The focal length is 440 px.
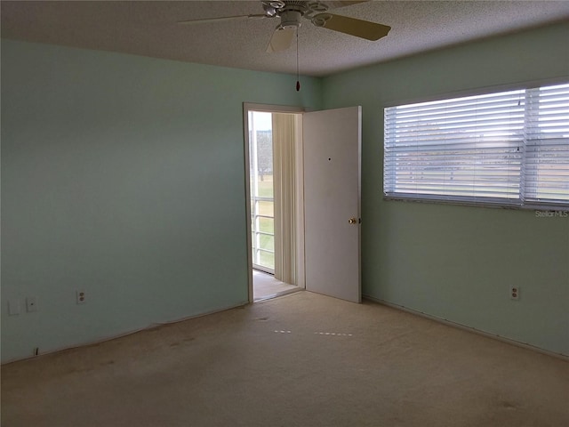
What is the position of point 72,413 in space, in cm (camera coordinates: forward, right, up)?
(262, -127, -120)

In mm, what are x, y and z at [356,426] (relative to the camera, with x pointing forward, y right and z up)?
(2441, 406, -1193)

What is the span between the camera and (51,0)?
2393 millimetres

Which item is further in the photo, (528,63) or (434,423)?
(528,63)

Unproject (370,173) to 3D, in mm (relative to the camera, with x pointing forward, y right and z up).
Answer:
(4504, 886, 418)

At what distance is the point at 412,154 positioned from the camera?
13.4 ft

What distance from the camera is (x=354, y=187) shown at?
14.3 ft

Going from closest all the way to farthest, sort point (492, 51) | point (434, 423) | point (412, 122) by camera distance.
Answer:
point (434, 423)
point (492, 51)
point (412, 122)

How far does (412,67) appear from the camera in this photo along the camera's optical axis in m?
3.99

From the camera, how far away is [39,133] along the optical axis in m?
3.26

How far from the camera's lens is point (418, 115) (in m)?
3.99

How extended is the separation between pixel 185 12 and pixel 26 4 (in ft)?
2.85

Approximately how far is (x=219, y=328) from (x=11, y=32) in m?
2.74

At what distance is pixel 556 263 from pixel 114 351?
11.2 feet

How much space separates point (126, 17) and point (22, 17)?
624 millimetres

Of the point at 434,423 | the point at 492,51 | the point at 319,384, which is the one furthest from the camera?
the point at 492,51

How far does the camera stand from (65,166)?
3.39 metres

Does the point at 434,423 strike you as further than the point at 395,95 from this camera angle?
No

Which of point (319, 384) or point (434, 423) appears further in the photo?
point (319, 384)

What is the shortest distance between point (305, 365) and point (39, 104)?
2752 millimetres

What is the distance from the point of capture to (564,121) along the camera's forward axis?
3.06 metres

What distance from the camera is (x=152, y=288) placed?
3908 mm

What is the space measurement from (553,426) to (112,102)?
375 cm
